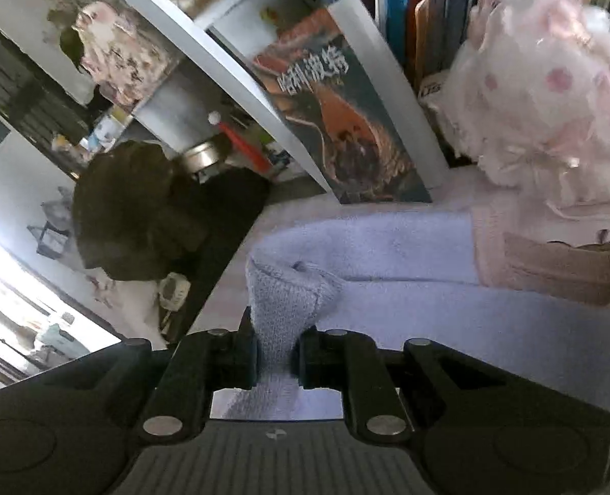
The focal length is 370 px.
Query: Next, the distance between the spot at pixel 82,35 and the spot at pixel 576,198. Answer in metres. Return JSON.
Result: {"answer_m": 0.68}
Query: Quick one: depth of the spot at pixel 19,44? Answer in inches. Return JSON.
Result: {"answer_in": 43}
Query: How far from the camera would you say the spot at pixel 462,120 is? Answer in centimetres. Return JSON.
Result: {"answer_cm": 32}
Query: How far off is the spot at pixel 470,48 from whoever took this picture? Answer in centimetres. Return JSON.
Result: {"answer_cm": 26}
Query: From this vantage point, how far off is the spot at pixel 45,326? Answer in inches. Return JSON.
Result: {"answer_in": 93}
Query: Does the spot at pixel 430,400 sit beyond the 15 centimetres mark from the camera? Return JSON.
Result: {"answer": false}
